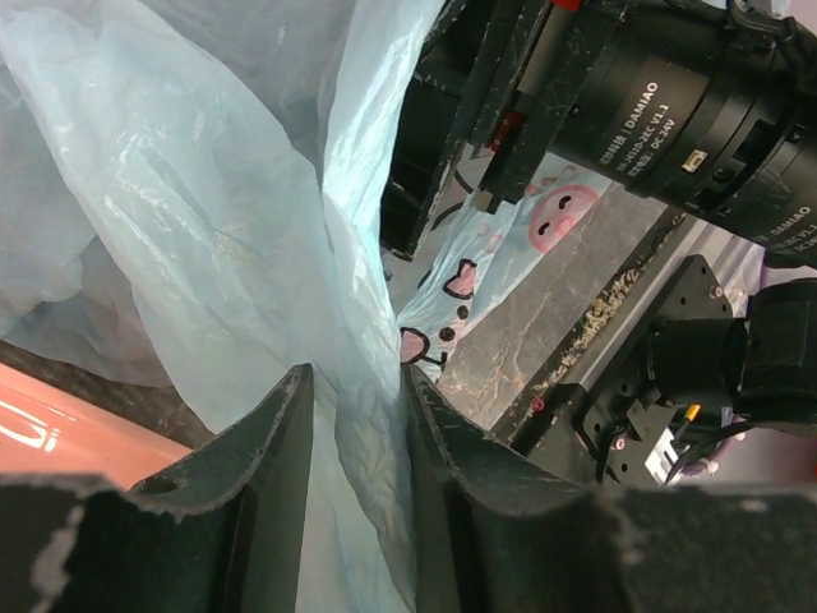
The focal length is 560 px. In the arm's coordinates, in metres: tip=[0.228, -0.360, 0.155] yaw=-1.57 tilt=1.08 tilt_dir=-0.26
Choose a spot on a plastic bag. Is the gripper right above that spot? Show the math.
Plastic bag: pixel (180, 133)
Spot straight below the gripper: (356, 376)
Error right in the image ≈ -0.047 m
Error up in the image ≈ 0.065 m
Image right, in the arm's axes = (cos(yaw), sin(yaw)) = (cos(-1.57), sin(-1.57)) = (0.001, -1.000)
Image up, in the arm's axes = (-sin(yaw), cos(yaw)) = (1.000, 0.001)
Move = error right · image right + error up · image up = -0.047 · (0.001, -1.000) + 0.065 · (1.000, 0.001) = (0.065, 0.047) m
Target = tip + move = (0.228, -0.360) + (0.065, 0.047) = (0.293, -0.313) m
Length of the move = √(0.065² + 0.047²) = 0.080 m
Lined up (within 0.02 m)? 0.080 ≥ 0.02, so no
